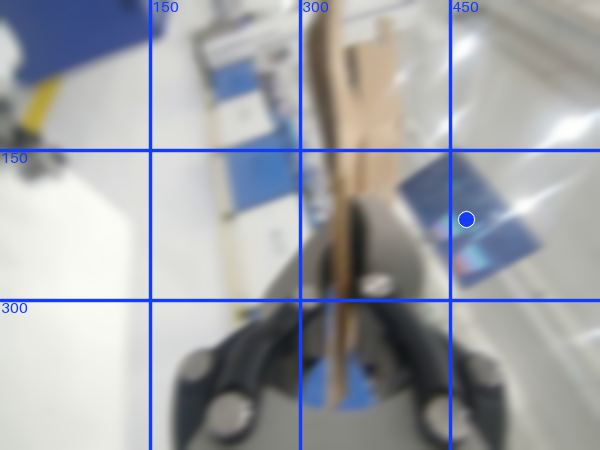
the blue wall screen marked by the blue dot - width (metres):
1.14
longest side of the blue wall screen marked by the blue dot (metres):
1.85
